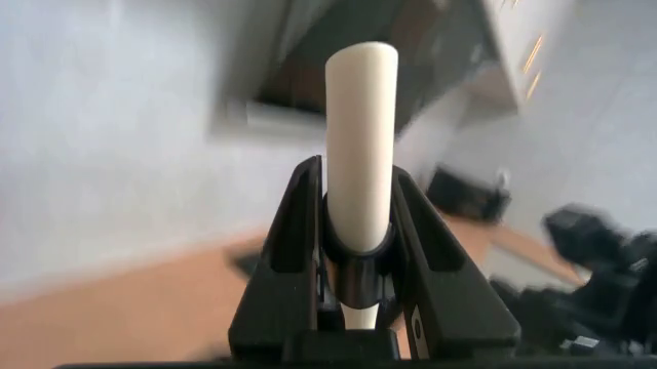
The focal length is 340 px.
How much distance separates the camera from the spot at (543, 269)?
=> Around 1.64 metres
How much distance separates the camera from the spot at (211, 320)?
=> Around 0.66 metres
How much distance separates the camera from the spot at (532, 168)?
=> Around 2.06 metres
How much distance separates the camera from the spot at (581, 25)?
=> Around 1.88 metres
